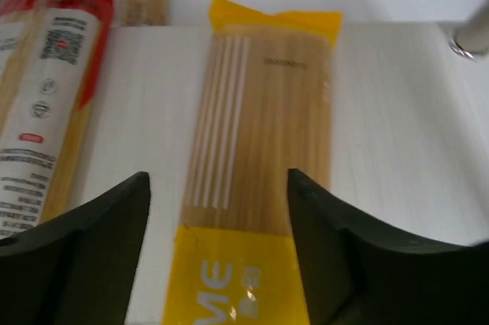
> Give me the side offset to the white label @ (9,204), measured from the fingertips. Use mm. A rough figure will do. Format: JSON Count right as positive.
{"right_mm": -108}
